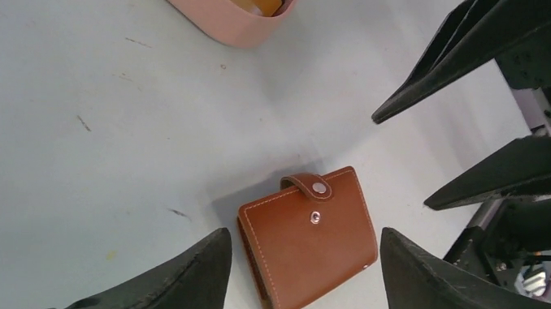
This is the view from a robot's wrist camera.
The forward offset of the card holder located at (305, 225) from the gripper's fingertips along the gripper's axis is 5 cm.
